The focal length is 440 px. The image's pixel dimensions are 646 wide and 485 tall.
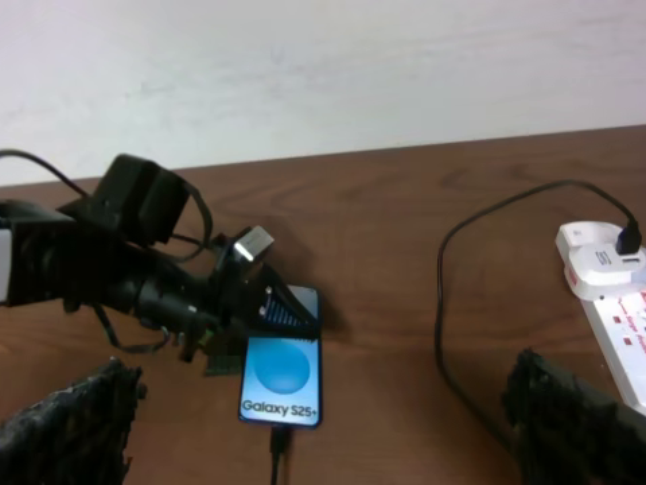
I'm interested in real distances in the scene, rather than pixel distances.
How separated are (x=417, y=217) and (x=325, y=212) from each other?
0.124 metres

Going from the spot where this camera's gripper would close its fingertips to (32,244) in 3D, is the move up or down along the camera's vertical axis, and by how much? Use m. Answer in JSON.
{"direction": "up", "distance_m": 0.033}

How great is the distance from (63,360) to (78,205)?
25.7 cm

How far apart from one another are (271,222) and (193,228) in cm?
11.8

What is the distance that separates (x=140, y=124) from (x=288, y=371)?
473 mm

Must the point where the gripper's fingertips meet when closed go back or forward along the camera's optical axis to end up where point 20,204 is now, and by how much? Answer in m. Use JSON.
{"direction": "forward", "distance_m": 0.198}

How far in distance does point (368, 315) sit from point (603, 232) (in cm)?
25.5

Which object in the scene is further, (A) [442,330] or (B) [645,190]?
(B) [645,190]

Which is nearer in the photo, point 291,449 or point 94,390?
point 94,390

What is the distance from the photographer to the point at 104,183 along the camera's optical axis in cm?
34.6

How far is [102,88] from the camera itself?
629 millimetres

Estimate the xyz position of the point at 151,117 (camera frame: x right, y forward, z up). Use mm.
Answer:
(-264, 660, 191)

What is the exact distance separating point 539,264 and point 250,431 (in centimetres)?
34.7

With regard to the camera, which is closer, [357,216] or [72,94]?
[357,216]

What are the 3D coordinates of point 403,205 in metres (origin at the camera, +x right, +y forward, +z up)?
(0.105, 0.580, 0.049)

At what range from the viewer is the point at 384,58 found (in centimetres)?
57.2

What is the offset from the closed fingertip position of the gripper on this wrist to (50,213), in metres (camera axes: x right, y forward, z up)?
(-0.187, 0.202, 0.055)

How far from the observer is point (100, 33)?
0.573 m

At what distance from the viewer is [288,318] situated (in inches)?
14.62

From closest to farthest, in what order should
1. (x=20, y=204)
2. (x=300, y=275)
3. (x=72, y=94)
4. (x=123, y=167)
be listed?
(x=20, y=204) < (x=123, y=167) < (x=300, y=275) < (x=72, y=94)

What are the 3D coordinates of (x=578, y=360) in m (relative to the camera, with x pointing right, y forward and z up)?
(0.231, 0.400, -0.107)

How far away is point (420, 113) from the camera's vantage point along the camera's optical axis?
62.3 centimetres

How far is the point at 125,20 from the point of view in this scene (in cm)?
56.0

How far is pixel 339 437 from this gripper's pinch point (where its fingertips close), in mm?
325

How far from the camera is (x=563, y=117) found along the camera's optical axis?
24.08 inches

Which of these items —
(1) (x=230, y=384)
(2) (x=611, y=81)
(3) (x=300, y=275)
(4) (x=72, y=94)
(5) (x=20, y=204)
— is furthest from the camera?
(4) (x=72, y=94)

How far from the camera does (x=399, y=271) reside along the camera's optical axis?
506 mm
